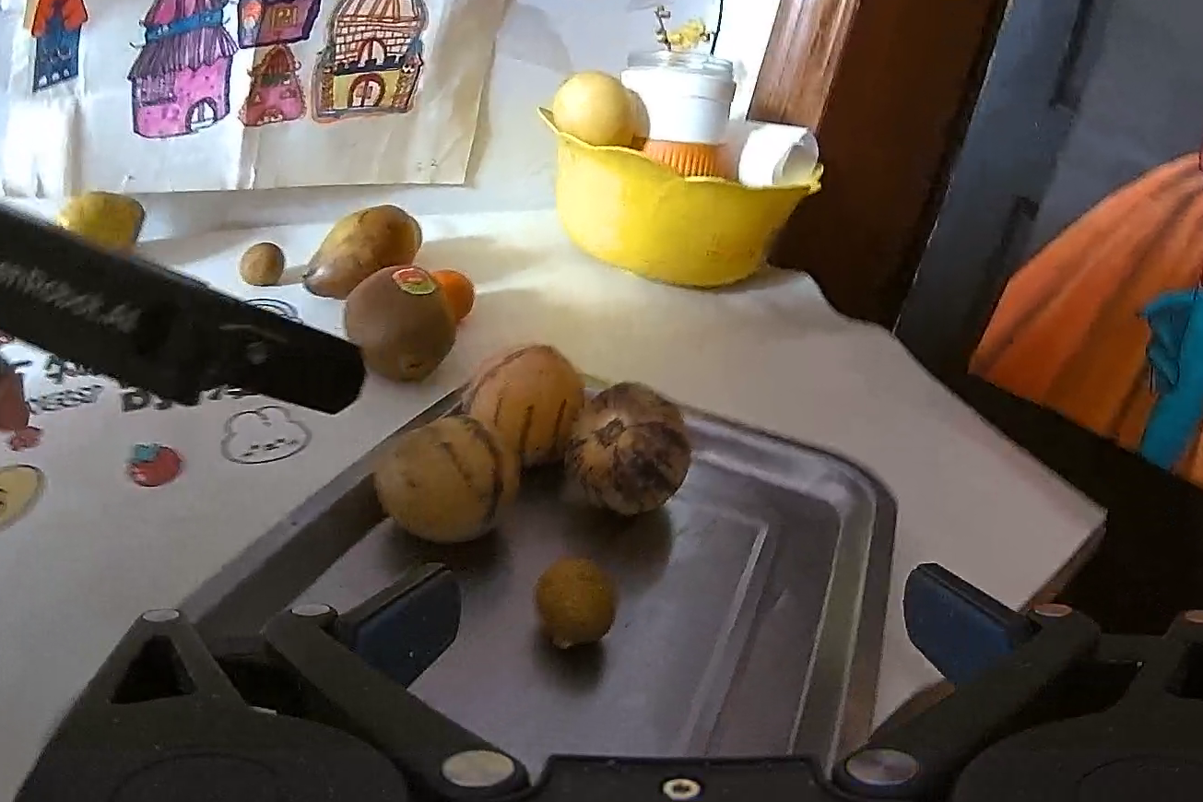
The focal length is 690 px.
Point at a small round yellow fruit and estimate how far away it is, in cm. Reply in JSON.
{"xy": [575, 601], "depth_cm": 20.5}
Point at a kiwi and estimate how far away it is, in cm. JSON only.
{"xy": [398, 323], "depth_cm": 29.9}
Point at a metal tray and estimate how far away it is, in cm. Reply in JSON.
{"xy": [795, 535], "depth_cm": 28.2}
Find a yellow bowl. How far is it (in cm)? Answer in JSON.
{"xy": [675, 221], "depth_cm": 44.3}
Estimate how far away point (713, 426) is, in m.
0.324
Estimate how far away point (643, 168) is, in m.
0.414
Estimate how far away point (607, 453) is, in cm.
25.5
